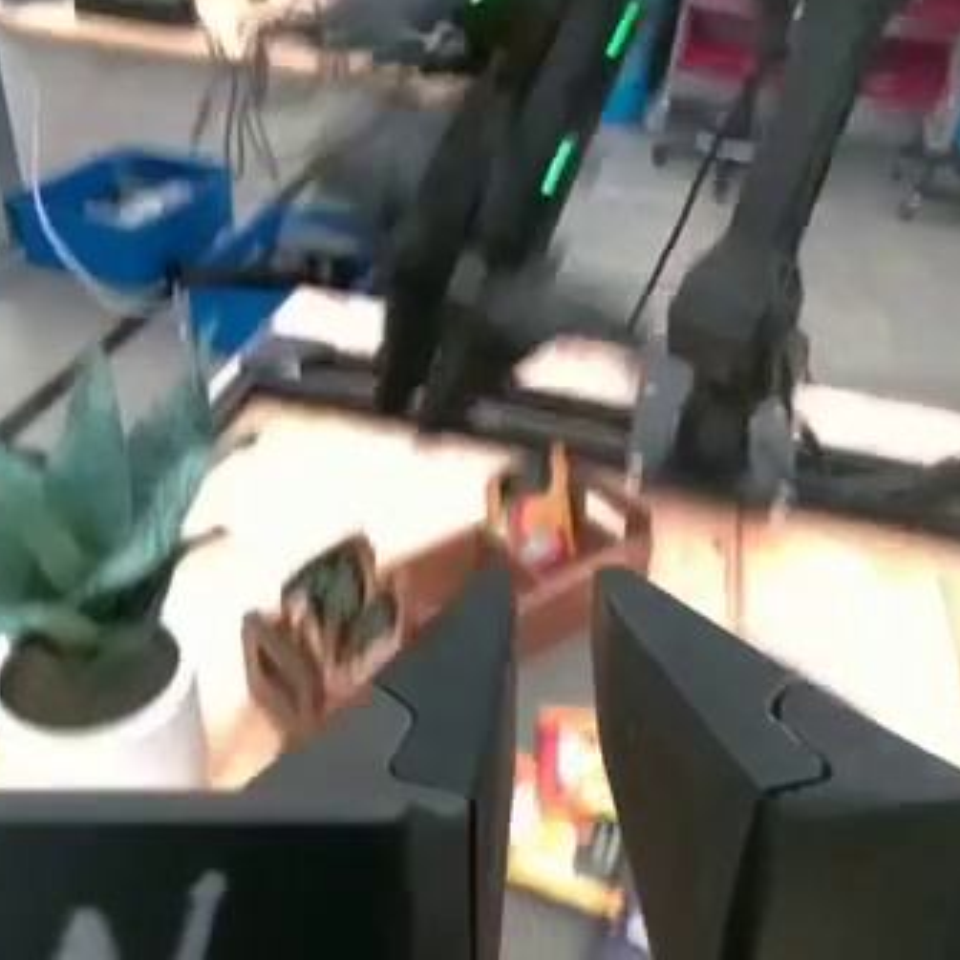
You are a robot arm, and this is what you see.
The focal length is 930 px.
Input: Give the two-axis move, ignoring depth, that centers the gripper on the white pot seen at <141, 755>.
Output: 15.9 centimeters left; 21.4 centimeters down
